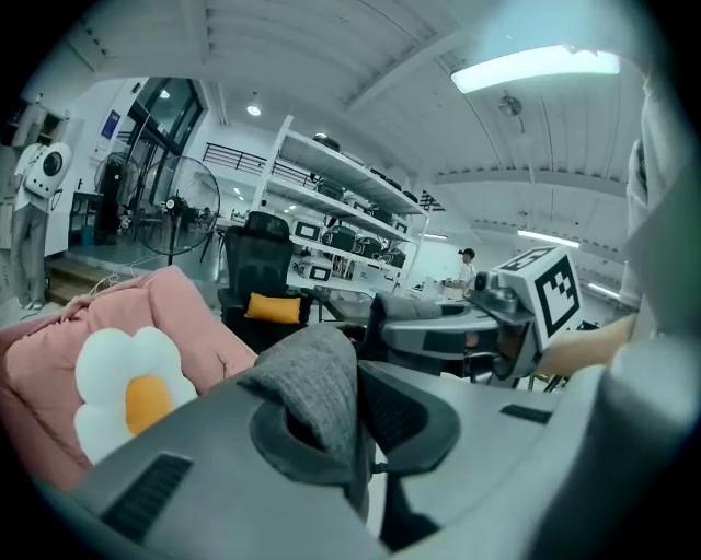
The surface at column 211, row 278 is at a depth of 180 centimetres.
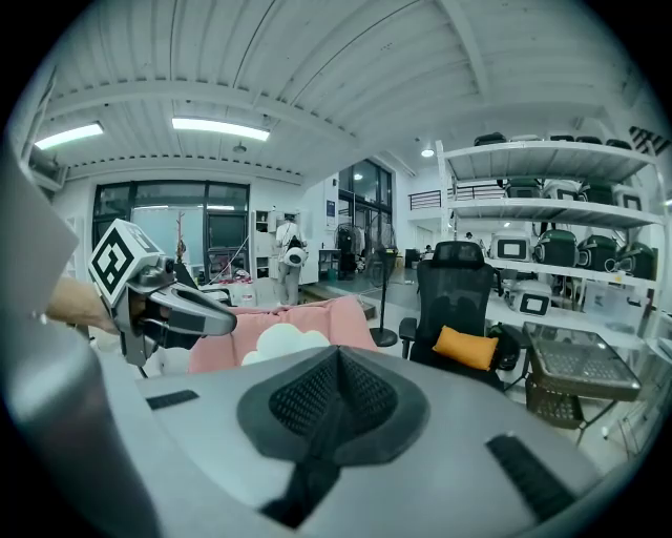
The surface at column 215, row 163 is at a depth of 240 centimetres.
